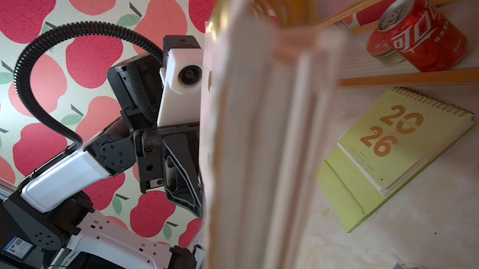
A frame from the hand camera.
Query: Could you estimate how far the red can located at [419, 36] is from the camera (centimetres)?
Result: I'd estimate 31.6 cm.
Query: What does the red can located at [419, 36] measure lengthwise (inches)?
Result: About 4.9 in.
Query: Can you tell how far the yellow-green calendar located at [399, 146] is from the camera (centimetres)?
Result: Approximately 33.1 cm.
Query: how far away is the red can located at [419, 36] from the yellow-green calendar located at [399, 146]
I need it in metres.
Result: I'd say 0.148 m.
